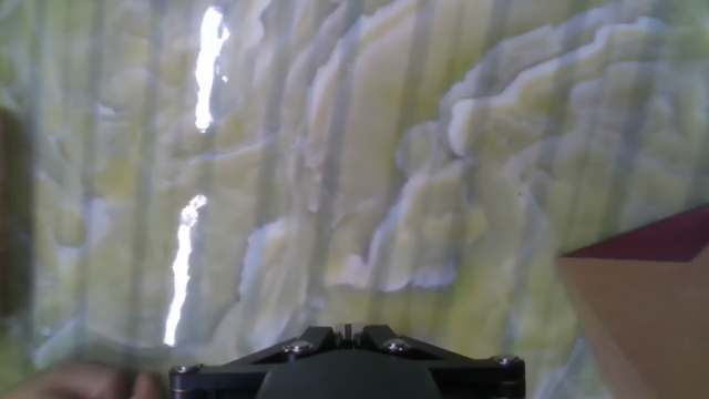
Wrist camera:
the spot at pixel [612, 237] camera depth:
11 inches
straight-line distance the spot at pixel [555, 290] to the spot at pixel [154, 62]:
11 inches
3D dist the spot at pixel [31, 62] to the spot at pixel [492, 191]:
12 inches
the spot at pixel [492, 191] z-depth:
11 inches
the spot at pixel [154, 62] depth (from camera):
12 inches
